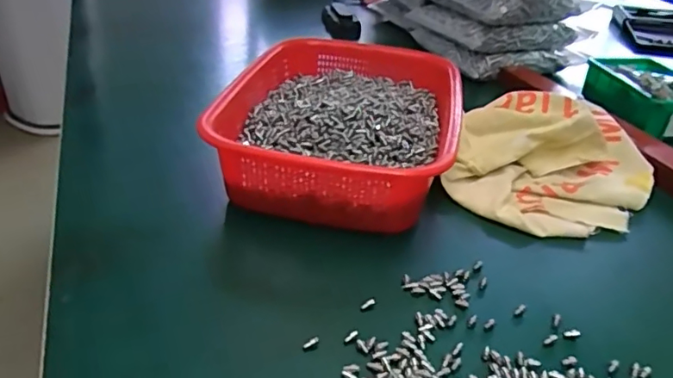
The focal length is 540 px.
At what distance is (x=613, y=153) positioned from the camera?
21.94 inches

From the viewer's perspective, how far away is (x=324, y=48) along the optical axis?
0.628 meters

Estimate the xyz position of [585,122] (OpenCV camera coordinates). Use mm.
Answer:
(240, -64, 517)

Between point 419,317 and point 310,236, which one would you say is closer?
point 419,317

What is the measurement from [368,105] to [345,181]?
12.2cm

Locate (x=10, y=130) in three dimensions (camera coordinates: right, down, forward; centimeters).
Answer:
(-122.8, -22.1, 207.6)

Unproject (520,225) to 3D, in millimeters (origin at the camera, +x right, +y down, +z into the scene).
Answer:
(158, 31, 461)

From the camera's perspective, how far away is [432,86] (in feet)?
2.023

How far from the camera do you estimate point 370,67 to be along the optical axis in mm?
637

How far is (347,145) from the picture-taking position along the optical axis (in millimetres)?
460

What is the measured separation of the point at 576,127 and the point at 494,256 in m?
0.179

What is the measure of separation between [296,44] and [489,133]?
0.244 metres

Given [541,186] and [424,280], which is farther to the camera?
[541,186]

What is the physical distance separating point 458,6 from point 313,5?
1.679 ft

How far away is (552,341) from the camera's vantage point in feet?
1.155

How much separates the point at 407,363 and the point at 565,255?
188 mm

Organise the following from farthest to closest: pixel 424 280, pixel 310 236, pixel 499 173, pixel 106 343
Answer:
1. pixel 499 173
2. pixel 310 236
3. pixel 424 280
4. pixel 106 343

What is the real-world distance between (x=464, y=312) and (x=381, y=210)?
0.102 meters

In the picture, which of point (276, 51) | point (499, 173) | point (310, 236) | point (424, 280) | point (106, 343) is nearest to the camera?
point (106, 343)

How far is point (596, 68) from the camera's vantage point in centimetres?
69.2

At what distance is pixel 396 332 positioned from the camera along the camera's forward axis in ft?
1.143

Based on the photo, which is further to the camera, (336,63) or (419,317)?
(336,63)

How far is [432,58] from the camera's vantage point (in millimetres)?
611
